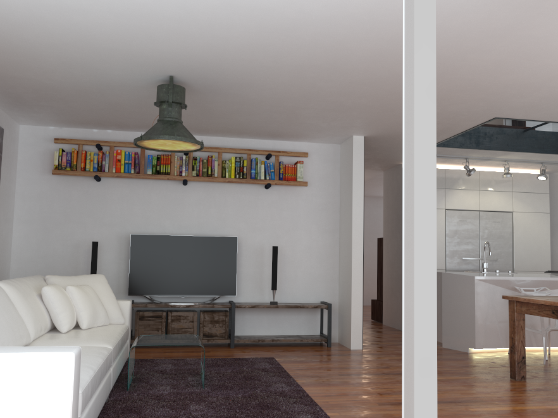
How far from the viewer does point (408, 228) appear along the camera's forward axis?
2051mm

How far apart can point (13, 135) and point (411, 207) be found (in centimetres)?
557

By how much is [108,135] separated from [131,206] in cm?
90

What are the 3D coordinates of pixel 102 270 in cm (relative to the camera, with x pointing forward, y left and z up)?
(657, 205, -71)

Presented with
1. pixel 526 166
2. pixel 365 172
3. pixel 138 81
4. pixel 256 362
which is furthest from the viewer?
pixel 365 172

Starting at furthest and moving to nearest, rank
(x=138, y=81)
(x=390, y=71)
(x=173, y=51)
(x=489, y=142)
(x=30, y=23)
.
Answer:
1. (x=489, y=142)
2. (x=138, y=81)
3. (x=390, y=71)
4. (x=173, y=51)
5. (x=30, y=23)

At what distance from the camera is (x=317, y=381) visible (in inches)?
187

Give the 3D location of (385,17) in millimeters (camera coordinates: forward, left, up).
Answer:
(3412, -652, 1171)

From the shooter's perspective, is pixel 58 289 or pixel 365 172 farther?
pixel 365 172

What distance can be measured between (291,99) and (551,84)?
2223 millimetres

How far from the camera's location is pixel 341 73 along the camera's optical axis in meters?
4.45

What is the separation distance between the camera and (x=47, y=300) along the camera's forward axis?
437 cm

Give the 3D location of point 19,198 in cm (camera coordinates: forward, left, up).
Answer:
(648, 297, 12)

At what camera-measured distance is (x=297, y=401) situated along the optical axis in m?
3.99

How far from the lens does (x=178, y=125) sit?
15.1 feet

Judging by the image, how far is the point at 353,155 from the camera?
6.66 m

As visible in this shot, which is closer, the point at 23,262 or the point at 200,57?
the point at 200,57

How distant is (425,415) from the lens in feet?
6.40

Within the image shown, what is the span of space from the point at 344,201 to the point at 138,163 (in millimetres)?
2517

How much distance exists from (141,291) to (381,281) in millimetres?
4400

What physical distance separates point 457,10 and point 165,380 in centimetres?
349

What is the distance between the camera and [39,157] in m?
6.56

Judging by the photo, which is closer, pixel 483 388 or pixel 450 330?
pixel 483 388
